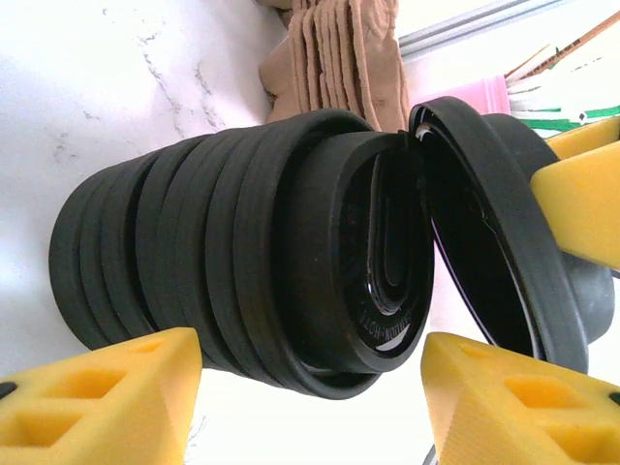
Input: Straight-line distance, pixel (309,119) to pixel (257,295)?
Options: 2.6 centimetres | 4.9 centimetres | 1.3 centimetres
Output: 4.9 centimetres
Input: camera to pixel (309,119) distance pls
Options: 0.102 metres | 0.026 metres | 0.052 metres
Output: 0.102 metres
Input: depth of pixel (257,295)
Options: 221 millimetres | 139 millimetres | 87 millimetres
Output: 87 millimetres
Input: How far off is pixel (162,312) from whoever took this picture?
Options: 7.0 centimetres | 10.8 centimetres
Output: 10.8 centimetres
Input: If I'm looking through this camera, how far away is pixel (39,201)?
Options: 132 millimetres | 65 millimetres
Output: 132 millimetres
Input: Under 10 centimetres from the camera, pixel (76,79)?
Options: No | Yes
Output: No
